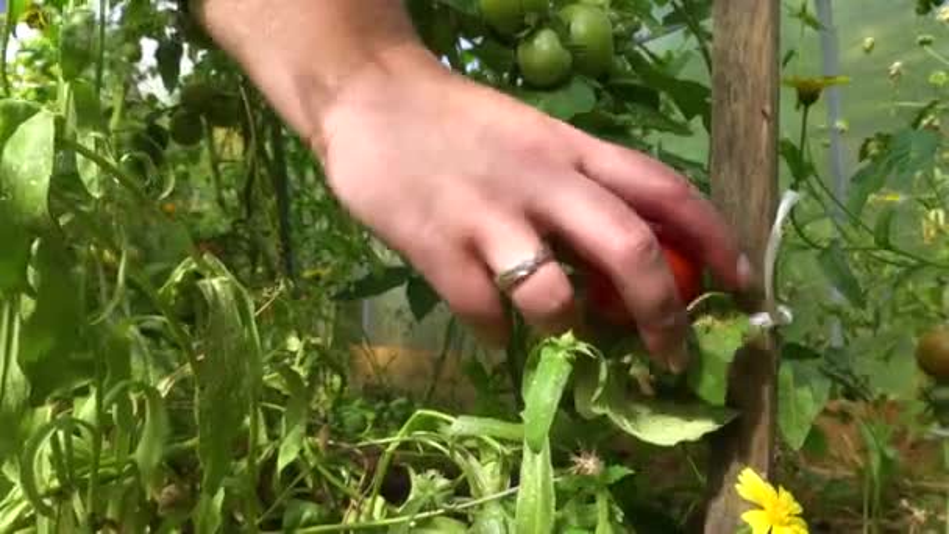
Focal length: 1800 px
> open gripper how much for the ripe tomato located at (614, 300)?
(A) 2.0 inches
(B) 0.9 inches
(A)
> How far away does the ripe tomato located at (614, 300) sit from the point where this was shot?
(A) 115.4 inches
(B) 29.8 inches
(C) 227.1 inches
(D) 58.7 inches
(B)
